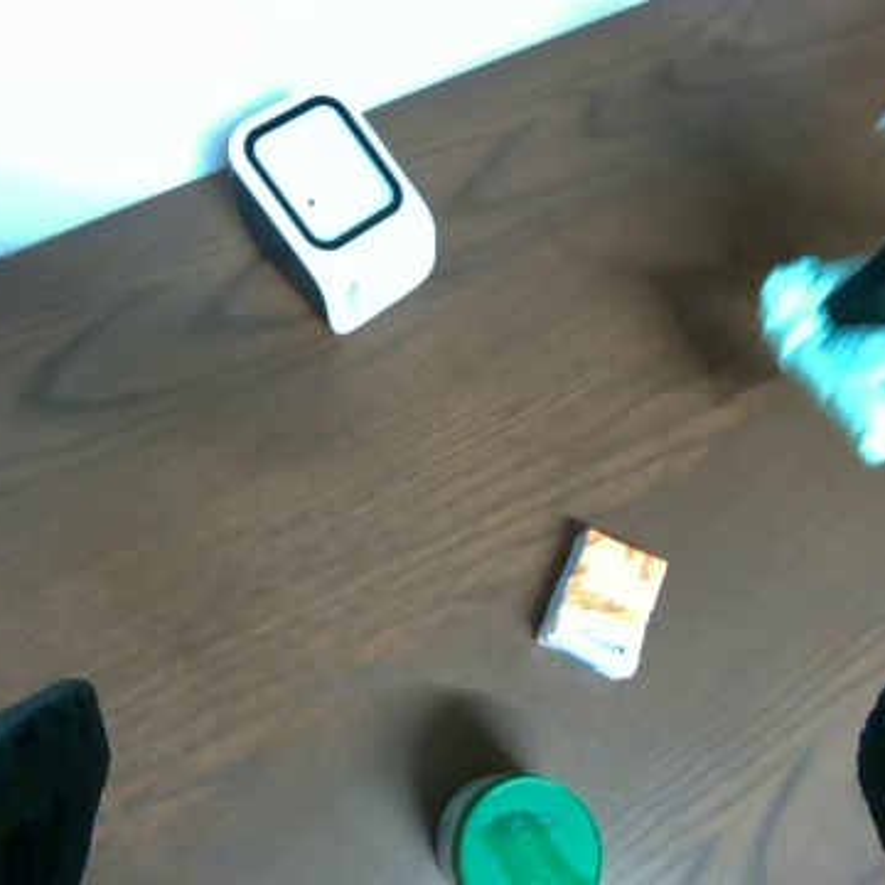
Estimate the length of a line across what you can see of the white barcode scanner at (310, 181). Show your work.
Actual size ≈ 13.8 cm
Endpoints: (261, 112), (396, 300)
Apparent size = sqrt((396 - 261)^2 + (300 - 112)^2) = 231 px
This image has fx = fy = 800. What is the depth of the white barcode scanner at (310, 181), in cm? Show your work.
Depth = focal length * actual size / apparent size = 800 * 13.8 / 231 = 47.8 cm
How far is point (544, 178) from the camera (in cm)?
60.4
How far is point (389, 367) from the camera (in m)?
0.53
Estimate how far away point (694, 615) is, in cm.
49.6
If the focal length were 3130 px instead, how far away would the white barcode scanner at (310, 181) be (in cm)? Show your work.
Depth = focal length * actual size / apparent size = 3130 * 13.8 / 231 = 187.0 cm
